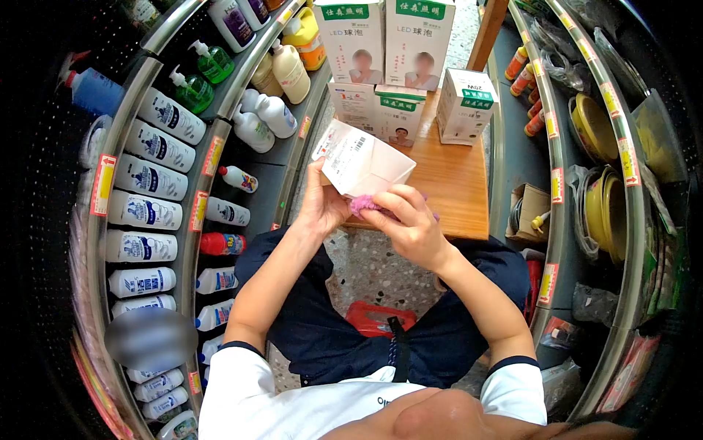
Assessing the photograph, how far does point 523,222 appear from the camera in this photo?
1.922ft

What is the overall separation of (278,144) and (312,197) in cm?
60.7

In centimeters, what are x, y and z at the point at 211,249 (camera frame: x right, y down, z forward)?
(-45.8, 8.0, 57.1)

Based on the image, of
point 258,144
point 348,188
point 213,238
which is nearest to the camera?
point 348,188

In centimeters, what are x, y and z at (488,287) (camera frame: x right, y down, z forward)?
(19.6, 9.9, 29.9)

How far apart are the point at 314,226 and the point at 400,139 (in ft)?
0.824

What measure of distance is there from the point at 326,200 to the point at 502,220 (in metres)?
0.648

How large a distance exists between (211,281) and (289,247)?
468 millimetres

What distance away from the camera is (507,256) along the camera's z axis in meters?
0.365

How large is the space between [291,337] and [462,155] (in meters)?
0.560

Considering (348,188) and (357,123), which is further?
(357,123)

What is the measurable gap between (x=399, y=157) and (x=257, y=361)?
32.5cm

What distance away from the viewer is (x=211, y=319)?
0.564 m

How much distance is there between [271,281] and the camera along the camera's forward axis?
1.058 ft

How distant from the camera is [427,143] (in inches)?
17.93

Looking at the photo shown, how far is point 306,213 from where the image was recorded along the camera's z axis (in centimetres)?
32.2

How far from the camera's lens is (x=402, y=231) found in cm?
26.5

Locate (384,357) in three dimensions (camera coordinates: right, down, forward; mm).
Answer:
(47, 272, 397)

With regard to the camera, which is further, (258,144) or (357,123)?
(258,144)

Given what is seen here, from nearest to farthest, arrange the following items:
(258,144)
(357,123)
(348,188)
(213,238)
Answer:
(348,188) → (357,123) → (213,238) → (258,144)

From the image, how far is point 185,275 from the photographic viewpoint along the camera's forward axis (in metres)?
0.408

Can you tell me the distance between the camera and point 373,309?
2.579 feet
